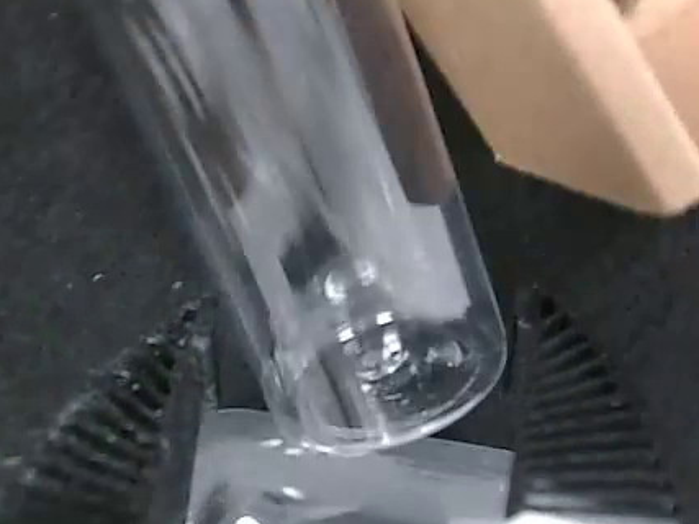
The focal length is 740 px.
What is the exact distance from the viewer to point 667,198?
85mm

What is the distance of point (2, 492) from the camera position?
87 mm

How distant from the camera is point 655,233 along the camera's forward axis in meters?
0.159

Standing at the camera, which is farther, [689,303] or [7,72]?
[689,303]

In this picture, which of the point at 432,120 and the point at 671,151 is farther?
the point at 432,120

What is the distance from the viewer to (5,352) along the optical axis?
0.439 ft

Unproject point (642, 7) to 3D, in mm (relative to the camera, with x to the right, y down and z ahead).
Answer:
(54, -47, 138)

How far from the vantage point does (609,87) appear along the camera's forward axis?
8.1 centimetres

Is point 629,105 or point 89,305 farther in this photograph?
point 89,305

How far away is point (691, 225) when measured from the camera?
0.527 ft

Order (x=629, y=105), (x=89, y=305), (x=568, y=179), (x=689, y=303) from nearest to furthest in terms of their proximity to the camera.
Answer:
(x=629, y=105), (x=568, y=179), (x=89, y=305), (x=689, y=303)

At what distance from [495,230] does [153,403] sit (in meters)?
0.077

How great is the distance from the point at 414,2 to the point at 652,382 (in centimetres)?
10.0

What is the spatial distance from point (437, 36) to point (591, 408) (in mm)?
62

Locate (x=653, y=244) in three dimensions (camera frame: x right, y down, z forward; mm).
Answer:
(63, -4, 160)

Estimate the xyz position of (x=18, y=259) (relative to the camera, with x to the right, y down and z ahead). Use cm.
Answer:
(-5.9, 0.0, 13.0)

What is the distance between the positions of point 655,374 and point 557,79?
3.96 inches

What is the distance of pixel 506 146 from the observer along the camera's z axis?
13.0 cm

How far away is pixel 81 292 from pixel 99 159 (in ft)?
0.081

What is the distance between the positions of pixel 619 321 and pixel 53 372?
0.115 meters

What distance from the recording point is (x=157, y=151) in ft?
0.417

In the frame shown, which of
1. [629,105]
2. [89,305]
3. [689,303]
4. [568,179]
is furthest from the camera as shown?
[689,303]

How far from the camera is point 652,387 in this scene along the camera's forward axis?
169 millimetres
